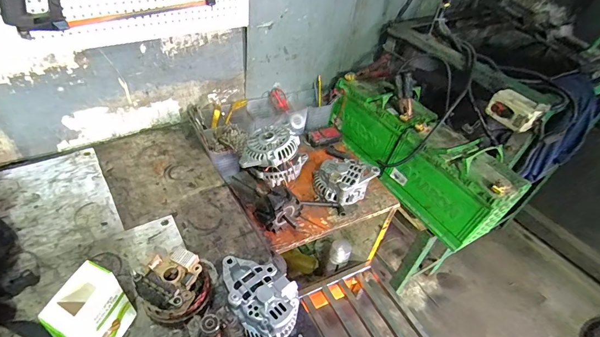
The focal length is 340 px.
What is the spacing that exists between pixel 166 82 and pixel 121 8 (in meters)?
0.22

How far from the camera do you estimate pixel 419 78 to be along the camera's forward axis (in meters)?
1.22

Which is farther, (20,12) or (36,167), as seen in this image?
(36,167)

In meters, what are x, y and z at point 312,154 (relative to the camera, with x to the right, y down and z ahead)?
(0.036, -0.041, 1.036)

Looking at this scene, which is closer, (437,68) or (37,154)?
(37,154)

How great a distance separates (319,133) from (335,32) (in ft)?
1.06

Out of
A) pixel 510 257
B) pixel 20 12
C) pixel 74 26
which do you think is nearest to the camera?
pixel 20 12

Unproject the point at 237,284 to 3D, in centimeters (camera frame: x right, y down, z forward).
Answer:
(-10.5, 19.2, 54.9)

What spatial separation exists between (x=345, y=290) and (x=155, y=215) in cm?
60.3

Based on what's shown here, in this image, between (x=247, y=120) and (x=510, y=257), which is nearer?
(x=247, y=120)

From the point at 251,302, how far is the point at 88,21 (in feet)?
2.10

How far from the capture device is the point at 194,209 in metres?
0.73

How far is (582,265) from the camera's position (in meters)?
1.41

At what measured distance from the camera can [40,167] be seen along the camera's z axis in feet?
2.47

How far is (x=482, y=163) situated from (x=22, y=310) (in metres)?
1.03

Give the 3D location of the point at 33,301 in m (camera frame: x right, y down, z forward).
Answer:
(-0.448, 0.223, 0.536)

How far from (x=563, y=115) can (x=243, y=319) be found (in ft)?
2.81

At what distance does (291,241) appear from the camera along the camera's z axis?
0.79 meters

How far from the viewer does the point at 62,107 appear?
77.0 centimetres

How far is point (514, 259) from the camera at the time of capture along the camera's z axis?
1445 mm

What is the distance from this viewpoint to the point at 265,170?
829mm

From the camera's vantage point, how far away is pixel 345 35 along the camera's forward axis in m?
1.11

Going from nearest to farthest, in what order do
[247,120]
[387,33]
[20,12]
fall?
[20,12] < [247,120] < [387,33]
